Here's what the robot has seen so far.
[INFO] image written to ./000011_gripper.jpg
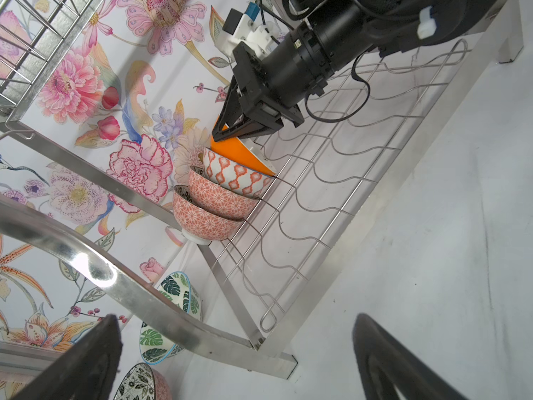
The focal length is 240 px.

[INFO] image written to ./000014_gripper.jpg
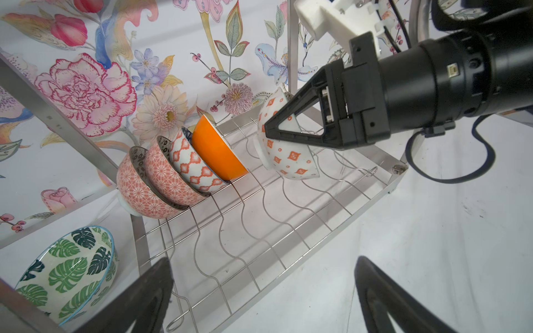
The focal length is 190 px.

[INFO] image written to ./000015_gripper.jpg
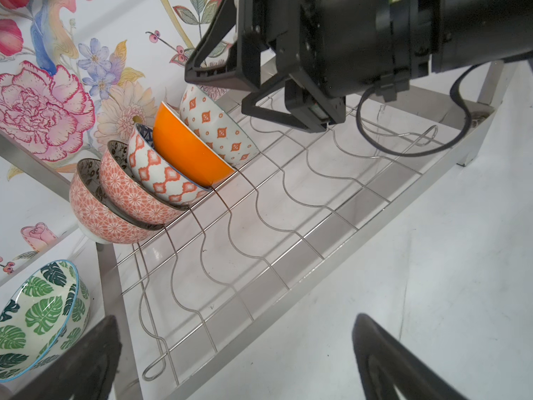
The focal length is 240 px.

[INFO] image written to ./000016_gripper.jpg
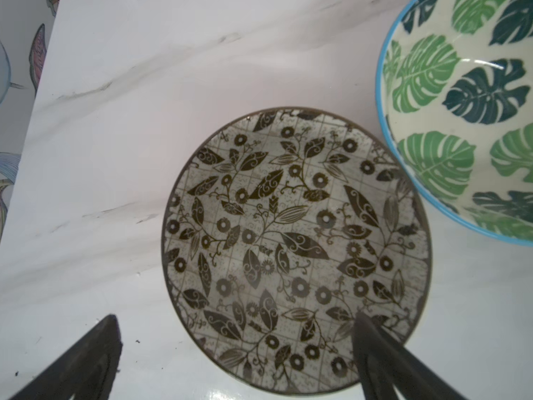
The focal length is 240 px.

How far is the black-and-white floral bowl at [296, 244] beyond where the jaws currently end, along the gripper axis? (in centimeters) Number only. 6.0
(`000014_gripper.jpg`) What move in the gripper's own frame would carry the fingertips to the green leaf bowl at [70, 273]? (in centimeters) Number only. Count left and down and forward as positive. 29.5, 18.2, 12.0
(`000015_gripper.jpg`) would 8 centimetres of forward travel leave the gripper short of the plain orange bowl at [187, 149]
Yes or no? Yes.
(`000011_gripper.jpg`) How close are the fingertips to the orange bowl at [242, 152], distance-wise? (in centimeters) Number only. 23.2
